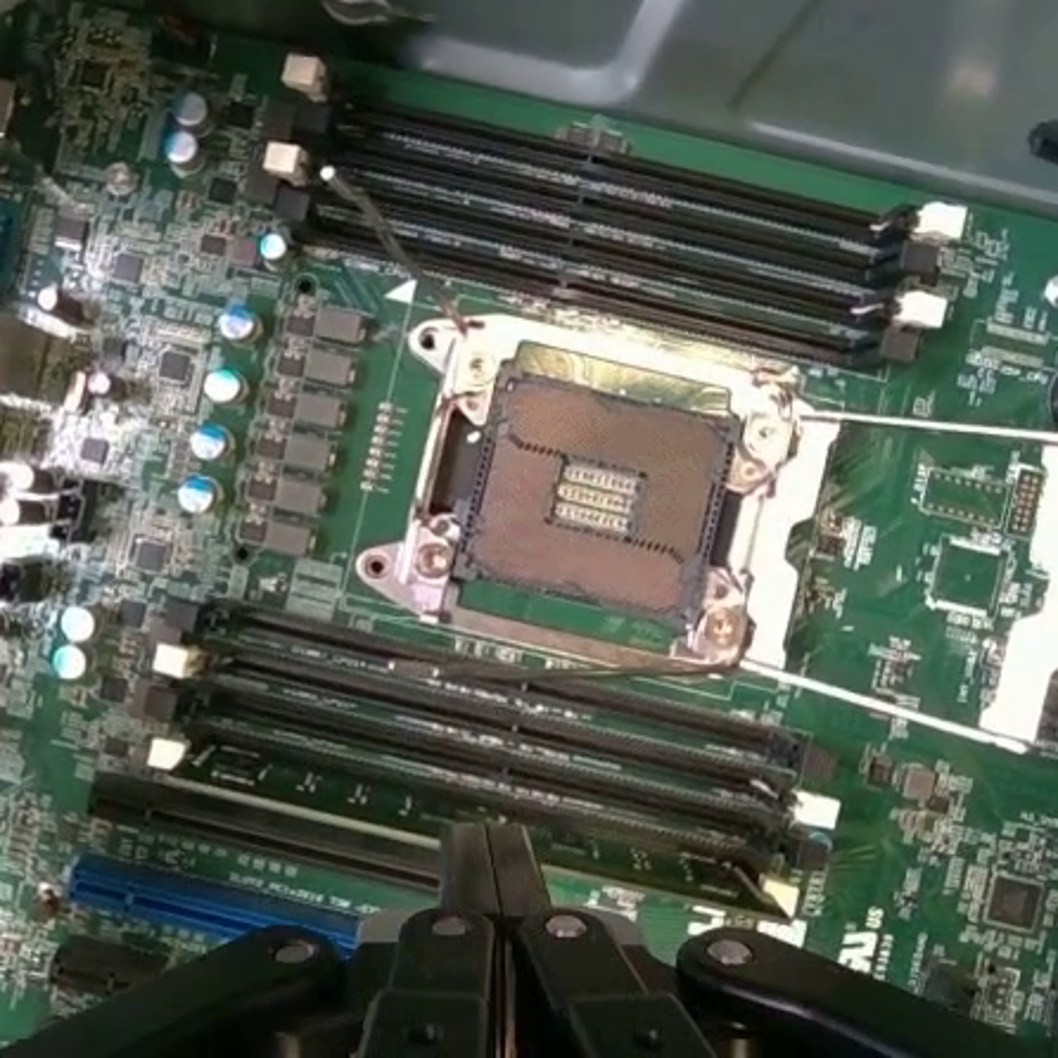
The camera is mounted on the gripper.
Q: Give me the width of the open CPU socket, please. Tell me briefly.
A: A grasp on the open CPU socket requires a jaw opening of about 8.6 cm.
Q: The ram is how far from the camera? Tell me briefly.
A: In this image, the depth of the ram is roughly 22.2 cm.
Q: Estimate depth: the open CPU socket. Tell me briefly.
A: From the lens, the open CPU socket is about 22.7 cm away.
